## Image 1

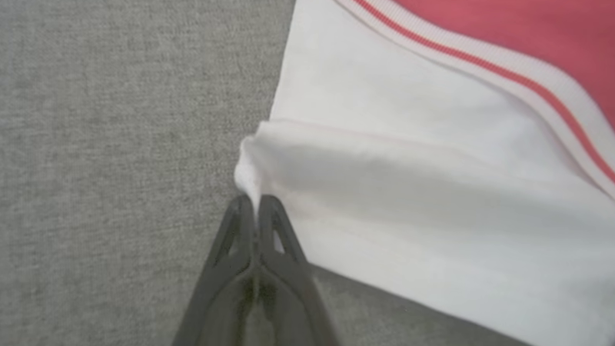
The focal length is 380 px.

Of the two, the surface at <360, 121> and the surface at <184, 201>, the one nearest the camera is the surface at <184, 201>.
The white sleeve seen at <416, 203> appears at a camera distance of 11.2 centimeters.
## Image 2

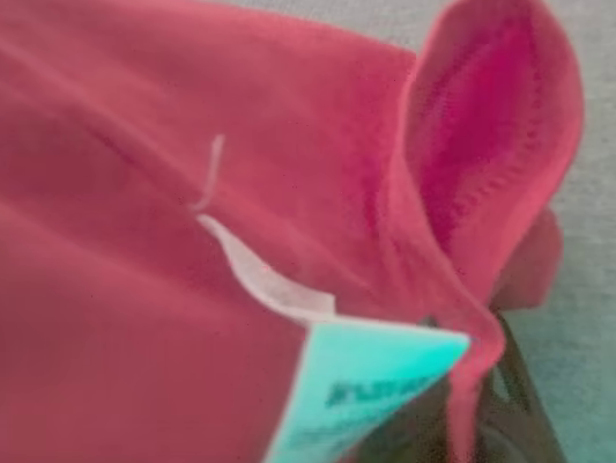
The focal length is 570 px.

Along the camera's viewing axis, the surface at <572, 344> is 10.9 centimeters out.
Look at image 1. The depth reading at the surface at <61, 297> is 8.2 centimeters.
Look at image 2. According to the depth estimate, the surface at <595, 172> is 13.1 centimeters from the camera.
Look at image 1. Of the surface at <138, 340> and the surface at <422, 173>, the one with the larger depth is the surface at <422, 173>.
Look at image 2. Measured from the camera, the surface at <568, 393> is 10.4 centimeters away.
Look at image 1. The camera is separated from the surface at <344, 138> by 10.8 centimeters.
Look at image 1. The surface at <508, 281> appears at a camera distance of 11.5 centimeters.
